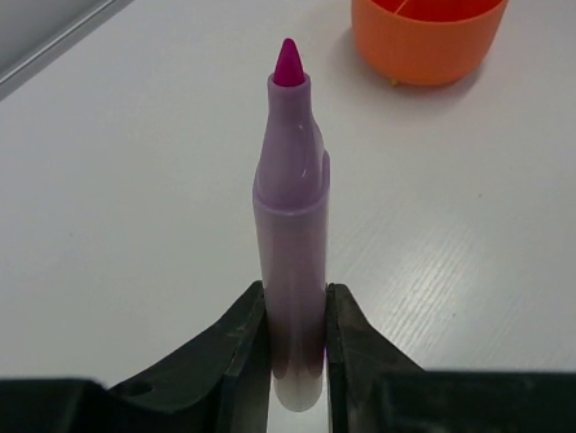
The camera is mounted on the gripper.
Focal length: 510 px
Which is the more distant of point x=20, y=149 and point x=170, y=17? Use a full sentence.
Of the pair point x=20, y=149 and point x=170, y=17, the one farther out is point x=170, y=17.

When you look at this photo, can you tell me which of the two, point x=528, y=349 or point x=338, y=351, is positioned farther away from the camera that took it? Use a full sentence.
Seen from the camera, of point x=528, y=349 and point x=338, y=351 the further one is point x=528, y=349.

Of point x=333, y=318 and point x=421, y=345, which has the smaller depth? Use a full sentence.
Looking at point x=333, y=318 and point x=421, y=345, what sits nearer the lens is point x=333, y=318.

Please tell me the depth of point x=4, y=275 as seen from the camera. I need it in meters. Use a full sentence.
Looking through the camera, point x=4, y=275 is about 0.445 m away.

